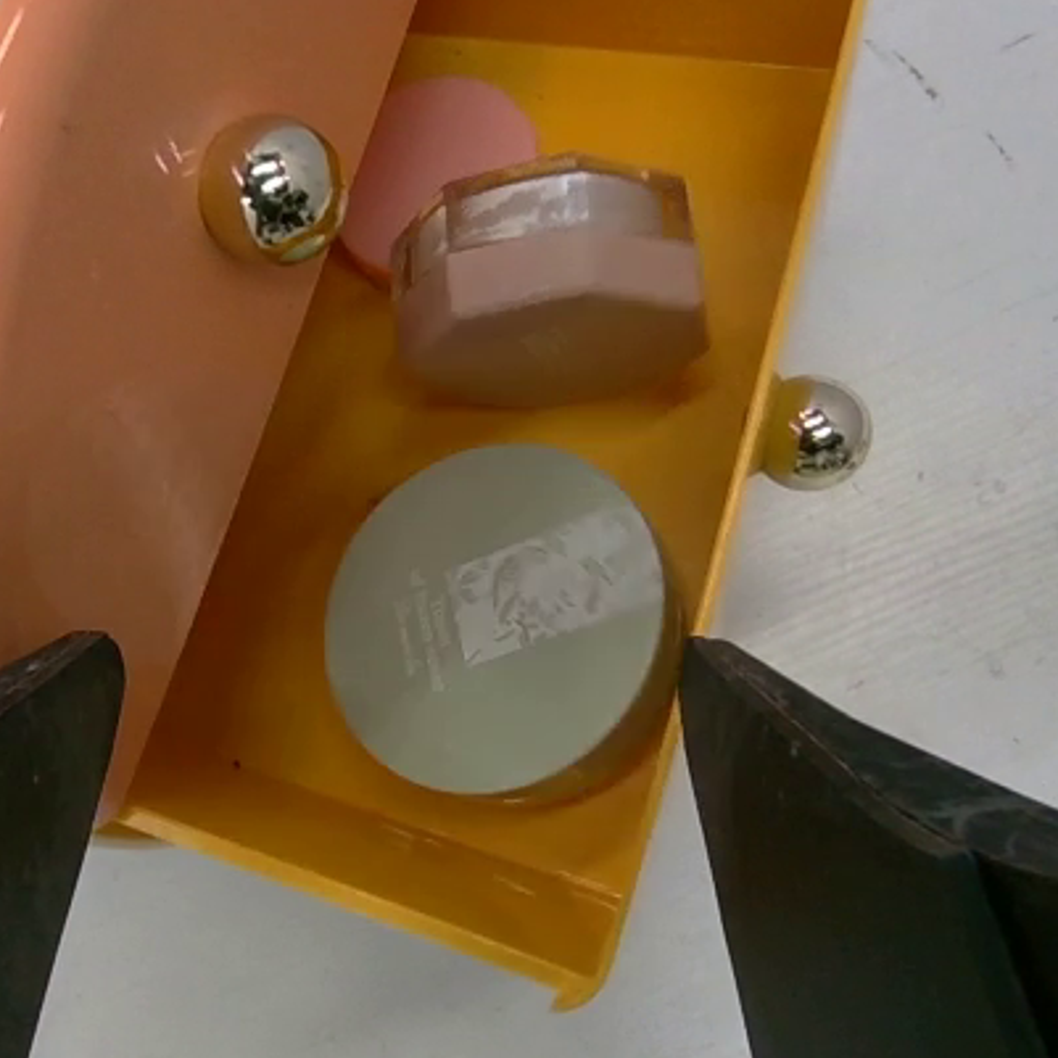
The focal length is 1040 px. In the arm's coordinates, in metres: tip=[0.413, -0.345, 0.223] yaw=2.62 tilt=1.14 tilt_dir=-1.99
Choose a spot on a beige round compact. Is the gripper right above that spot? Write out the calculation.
Beige round compact: pixel (505, 618)
Spot straight below the gripper: (472, 699)
Error right in the picture ~ 0.007 m
Error up in the picture ~ 0.016 m
Picture right, in the arm's axes = (cos(yaw), sin(yaw)) = (cos(2.62), sin(2.62)) = (-0.867, 0.498)
Picture up, in the arm's axes = (-sin(yaw), cos(yaw)) = (-0.498, -0.867)
Move = error right * picture right + error up * picture up = 0.007 * (-0.867, 0.498) + 0.016 * (-0.498, -0.867) = (-0.014, -0.010) m
Target = tip + move = (0.413, -0.345) + (-0.014, -0.010) = (0.399, -0.355) m
Length of the move = sqrt((-0.014)**2 + (-0.010)**2) = 0.017 m
Lined up (within 0.02 m)? 0.017 < 0.02, so yes
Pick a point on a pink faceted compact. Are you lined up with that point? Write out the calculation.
Pink faceted compact: pixel (550, 275)
Spot straight below the gripper: (472, 699)
Error right in the picture ~ 0.020 m
Error up in the picture ~ 0.077 m
Picture right, in the arm's axes = (cos(yaw), sin(yaw)) = (cos(2.62), sin(2.62)) = (-0.867, 0.498)
Picture up, in the arm's axes = (-sin(yaw), cos(yaw)) = (-0.498, -0.867)
Move = error right * picture right + error up * picture up = 0.020 * (-0.867, 0.498) + 0.077 * (-0.498, -0.867) = (-0.056, -0.057) m
Target = tip + move = (0.413, -0.345) + (-0.056, -0.057) = (0.357, -0.402) m
Length of the move = sqrt((-0.056)**2 + (-0.057)**2) = 0.080 m
Lined up (within 0.02 m)? 0.080 >= 0.02, so no
